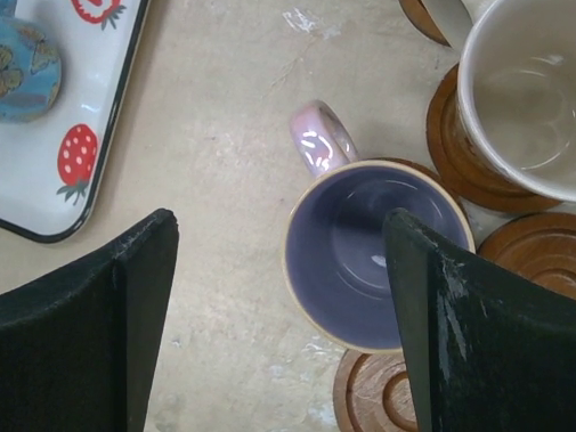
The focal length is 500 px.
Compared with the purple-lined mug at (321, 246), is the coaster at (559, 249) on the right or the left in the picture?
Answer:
Right
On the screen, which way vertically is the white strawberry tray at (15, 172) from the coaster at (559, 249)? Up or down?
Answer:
Up
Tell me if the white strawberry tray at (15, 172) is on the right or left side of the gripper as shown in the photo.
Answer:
Left
